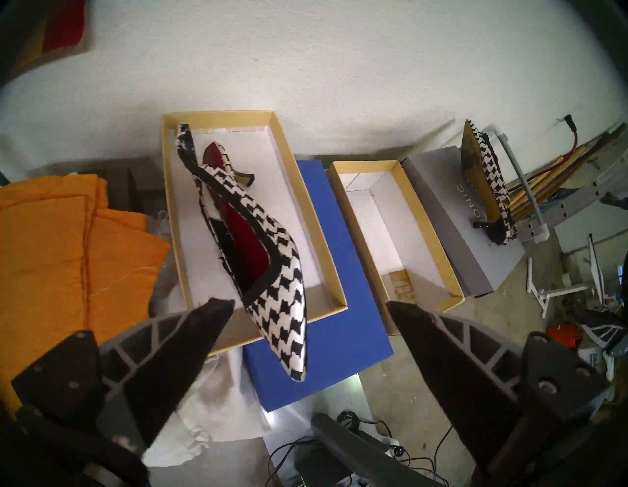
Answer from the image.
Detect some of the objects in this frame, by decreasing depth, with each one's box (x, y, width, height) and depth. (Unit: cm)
1. open cardboard shoe box: [327, 161, 137, 174], 46.6 cm
2. gray shoe box: [402, 146, 122, 151], 40.4 cm
3. houndstooth high heel shoe: [461, 120, 56, 125], 39.1 cm
4. open cardboard shoe box: [162, 111, 185, 243], 32.9 cm
5. white cloth: [143, 284, 128, 183], 22.9 cm
6. houndstooth high heel shoe: [177, 124, 130, 257], 18.5 cm

